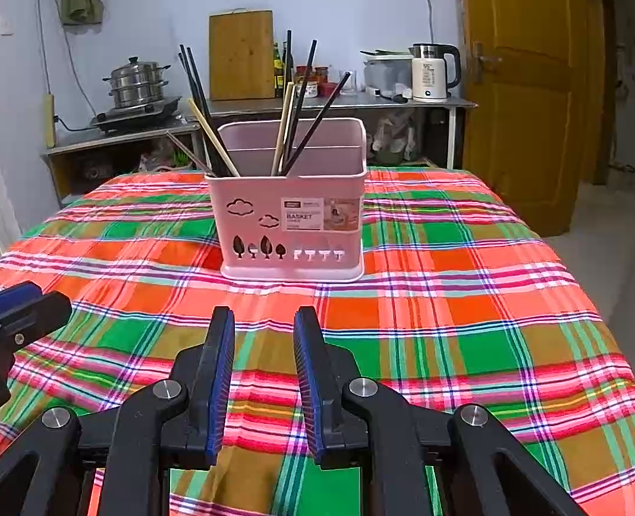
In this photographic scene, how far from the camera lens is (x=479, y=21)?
1.225m

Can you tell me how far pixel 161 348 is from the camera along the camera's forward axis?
0.910ft

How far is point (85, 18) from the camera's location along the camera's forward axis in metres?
1.261

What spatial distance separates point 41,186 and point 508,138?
2126mm

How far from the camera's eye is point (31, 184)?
1.147m

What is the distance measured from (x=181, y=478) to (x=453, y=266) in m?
0.313

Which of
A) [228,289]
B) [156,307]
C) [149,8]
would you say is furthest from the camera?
[149,8]

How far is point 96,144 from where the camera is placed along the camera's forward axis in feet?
4.035

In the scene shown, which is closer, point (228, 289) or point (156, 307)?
point (156, 307)

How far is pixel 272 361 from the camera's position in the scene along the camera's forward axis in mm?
270

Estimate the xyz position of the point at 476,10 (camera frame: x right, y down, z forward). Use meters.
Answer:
(0.736, -1.021, 1.200)

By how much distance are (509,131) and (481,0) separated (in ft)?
2.018

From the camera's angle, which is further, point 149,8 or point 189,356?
point 149,8

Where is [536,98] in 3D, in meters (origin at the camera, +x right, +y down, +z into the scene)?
(1.089, -0.716, 1.410)

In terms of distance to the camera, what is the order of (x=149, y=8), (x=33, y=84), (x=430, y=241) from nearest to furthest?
(x=430, y=241)
(x=33, y=84)
(x=149, y=8)

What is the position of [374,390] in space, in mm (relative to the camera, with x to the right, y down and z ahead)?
(14, 31, 82)

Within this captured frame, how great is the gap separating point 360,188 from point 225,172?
5.12 inches

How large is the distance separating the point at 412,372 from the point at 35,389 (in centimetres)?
29.6

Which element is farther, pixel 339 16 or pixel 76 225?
pixel 339 16

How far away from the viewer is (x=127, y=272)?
36.8 cm

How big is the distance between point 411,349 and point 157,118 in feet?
4.552

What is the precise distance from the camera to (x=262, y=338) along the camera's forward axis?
292 mm

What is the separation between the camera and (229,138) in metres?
0.368
